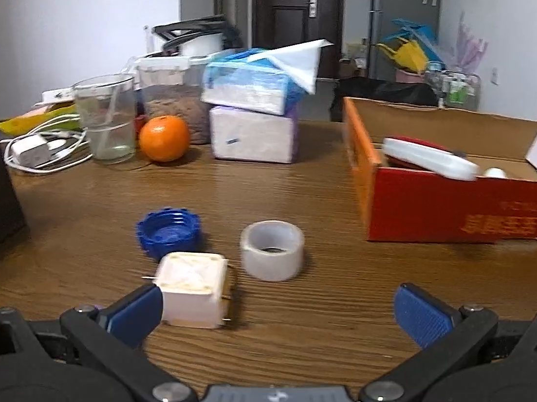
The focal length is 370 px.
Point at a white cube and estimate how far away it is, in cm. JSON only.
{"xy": [194, 294], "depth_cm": 20.7}
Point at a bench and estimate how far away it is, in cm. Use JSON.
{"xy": [330, 262], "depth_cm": 28.5}
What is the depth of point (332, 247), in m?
0.302
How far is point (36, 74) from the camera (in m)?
2.666
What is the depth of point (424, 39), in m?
2.207
